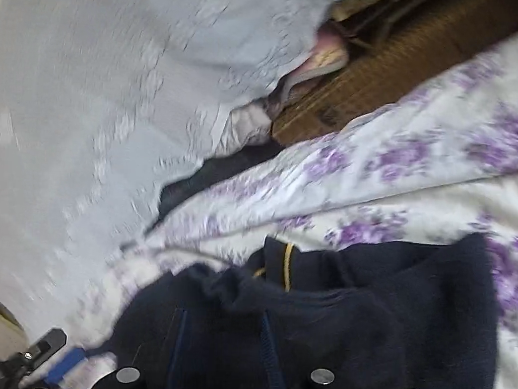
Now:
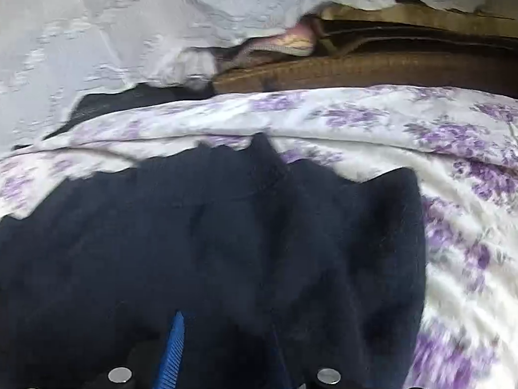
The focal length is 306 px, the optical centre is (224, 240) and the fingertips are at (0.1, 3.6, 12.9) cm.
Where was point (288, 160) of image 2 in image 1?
[356, 235]
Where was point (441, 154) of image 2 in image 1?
[511, 173]
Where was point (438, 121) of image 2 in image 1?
[497, 118]
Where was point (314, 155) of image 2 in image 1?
[379, 221]
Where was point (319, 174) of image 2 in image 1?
[385, 257]
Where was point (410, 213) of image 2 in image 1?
[480, 295]
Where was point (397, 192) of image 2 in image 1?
[462, 267]
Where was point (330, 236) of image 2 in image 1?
[399, 339]
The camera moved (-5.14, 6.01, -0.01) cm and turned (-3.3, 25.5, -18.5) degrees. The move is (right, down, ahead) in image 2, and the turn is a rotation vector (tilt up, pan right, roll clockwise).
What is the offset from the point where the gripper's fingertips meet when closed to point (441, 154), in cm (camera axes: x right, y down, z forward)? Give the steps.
Same point in image 1: (511, 173)
Lens distortion: too large to triangulate
Estimated depth ≈ 17.7 cm
Right of the camera ≈ 16.0 cm
Down from the camera ≈ -6.4 cm
Offset = (right, down, depth) - fingertips = (16.0, -6.4, 17.7) - (0.1, 3.6, 12.9) = (15.9, -10.0, 4.8) cm
Between the fingers? no
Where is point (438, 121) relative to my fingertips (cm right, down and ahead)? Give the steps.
Same point in image 1: (497, 118)
Lens distortion: too large to triangulate
Estimated depth ≈ 18.9 cm
Right of the camera ≈ 17.4 cm
Down from the camera ≈ -9.7 cm
Offset = (right, down, depth) - fingertips = (17.4, -9.7, 18.9) - (0.1, 3.6, 12.9) = (17.3, -13.3, 6.0) cm
Between the fingers? no
